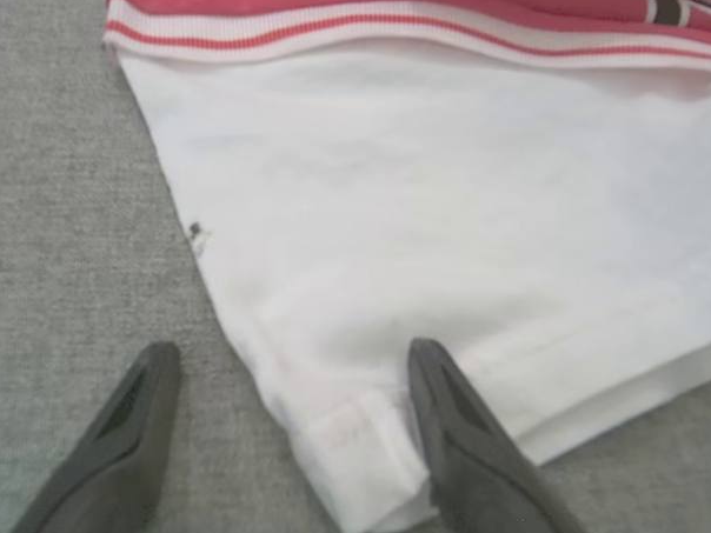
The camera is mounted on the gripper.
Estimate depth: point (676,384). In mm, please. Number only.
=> 113
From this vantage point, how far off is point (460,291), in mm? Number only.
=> 109
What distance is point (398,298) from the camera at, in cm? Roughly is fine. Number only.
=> 11
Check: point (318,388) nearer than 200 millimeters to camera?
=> Yes.
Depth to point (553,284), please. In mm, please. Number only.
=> 116
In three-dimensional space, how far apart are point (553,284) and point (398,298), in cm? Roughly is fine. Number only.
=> 3
